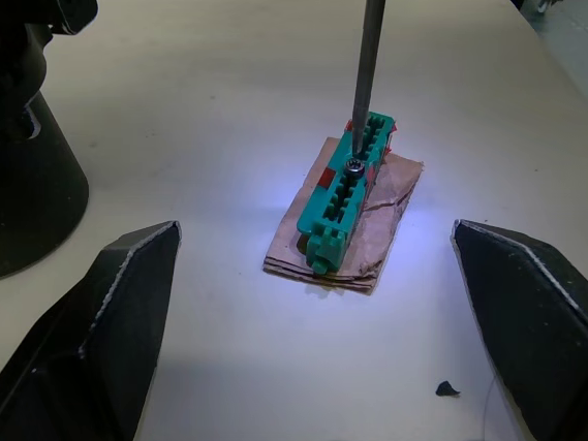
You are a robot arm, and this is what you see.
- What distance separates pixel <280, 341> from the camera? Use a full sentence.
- Seen from the camera, pixel <280, 341> lies at a depth of 0.090 m.
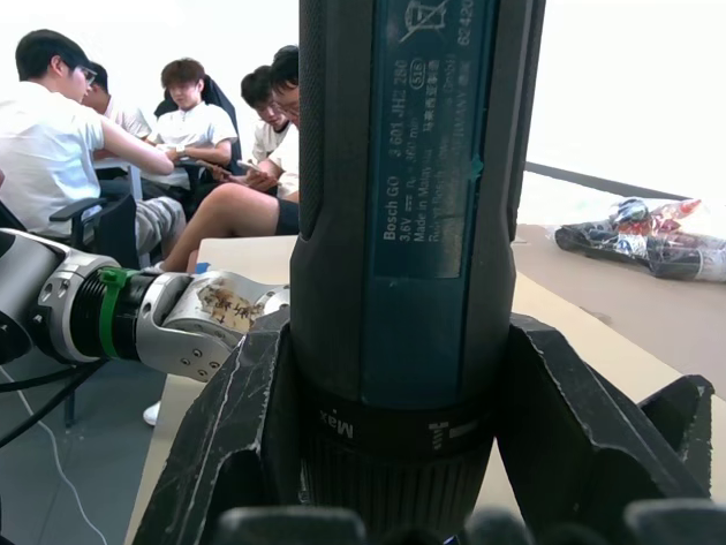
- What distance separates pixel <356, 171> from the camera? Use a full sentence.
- Seen from the camera, pixel <356, 171> lies at a depth of 0.061 m.
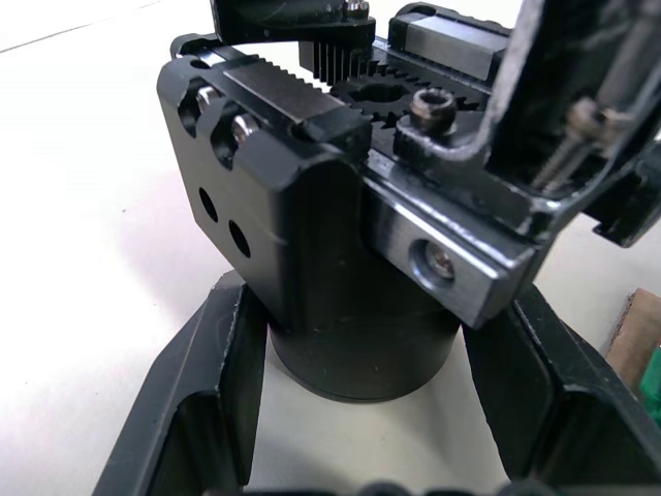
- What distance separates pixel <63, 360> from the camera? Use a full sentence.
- Seen from the camera, pixel <63, 360> lies at a depth of 0.096 m.
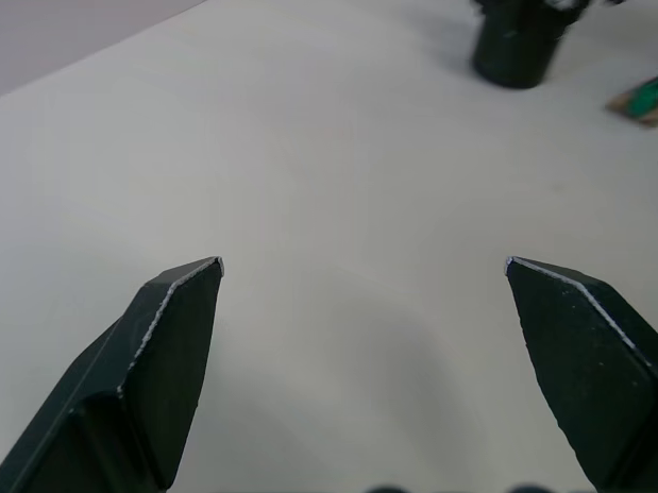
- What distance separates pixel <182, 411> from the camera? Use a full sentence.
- Seen from the camera, pixel <182, 411> lies at a depth of 0.073 m.
